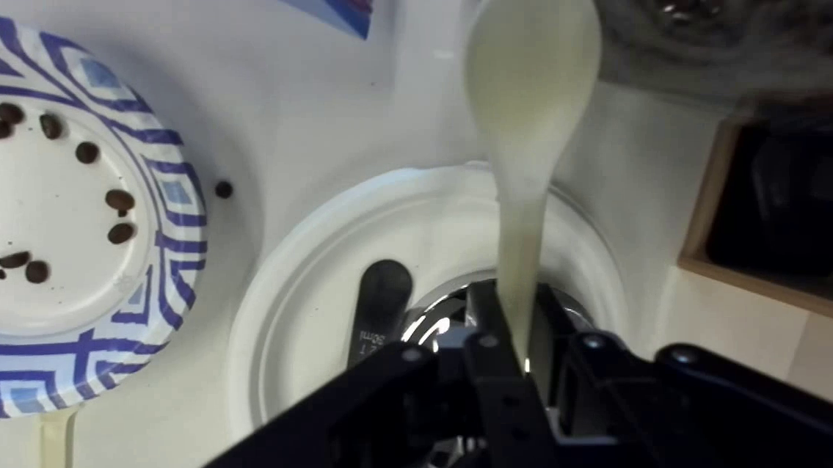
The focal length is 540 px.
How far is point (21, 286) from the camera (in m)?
0.234
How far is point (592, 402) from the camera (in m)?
0.110
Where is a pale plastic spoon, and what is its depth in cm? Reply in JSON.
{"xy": [532, 69], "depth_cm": 16.8}
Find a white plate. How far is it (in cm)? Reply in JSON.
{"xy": [267, 352], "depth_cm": 25.8}
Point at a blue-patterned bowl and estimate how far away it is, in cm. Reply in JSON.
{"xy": [183, 219], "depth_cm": 21.3}
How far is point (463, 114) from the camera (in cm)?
27.1
